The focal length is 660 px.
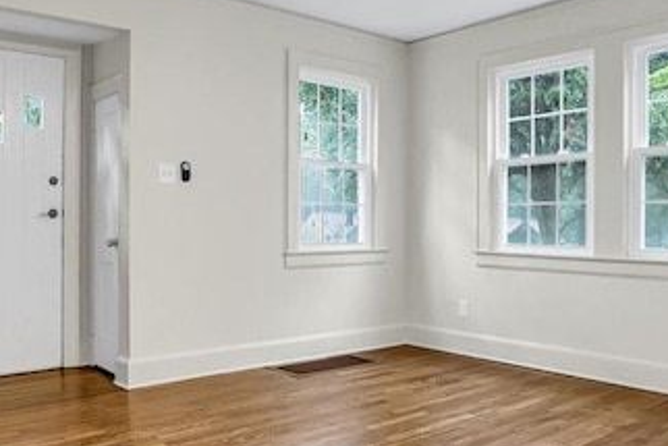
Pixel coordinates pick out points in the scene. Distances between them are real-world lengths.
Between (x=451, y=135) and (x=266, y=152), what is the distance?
1.59m

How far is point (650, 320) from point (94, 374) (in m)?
3.60

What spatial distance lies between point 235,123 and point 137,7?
3.30 ft

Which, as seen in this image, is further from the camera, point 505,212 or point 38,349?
point 505,212

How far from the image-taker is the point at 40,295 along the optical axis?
4.31 m

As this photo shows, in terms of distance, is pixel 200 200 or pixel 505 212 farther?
pixel 505 212

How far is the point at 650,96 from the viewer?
444 cm

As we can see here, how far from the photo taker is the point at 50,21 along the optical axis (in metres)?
3.79

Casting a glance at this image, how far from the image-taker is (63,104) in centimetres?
441

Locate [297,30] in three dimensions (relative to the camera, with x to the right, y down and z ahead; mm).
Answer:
(-289, -1455, 4946)

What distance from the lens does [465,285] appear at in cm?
535

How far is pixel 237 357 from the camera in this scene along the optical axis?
454cm

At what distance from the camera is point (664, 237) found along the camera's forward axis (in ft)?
14.4

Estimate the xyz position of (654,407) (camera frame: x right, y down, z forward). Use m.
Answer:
(1.77, 1.03, 3.90)

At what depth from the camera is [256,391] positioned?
4021mm

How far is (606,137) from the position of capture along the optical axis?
4.54 metres

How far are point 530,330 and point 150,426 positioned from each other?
2.87 metres

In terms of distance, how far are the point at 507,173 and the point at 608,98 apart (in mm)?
924

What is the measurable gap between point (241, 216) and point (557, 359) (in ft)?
7.88

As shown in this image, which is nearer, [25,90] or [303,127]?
[25,90]

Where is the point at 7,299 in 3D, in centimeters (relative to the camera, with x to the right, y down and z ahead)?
(-217, 51, 416)
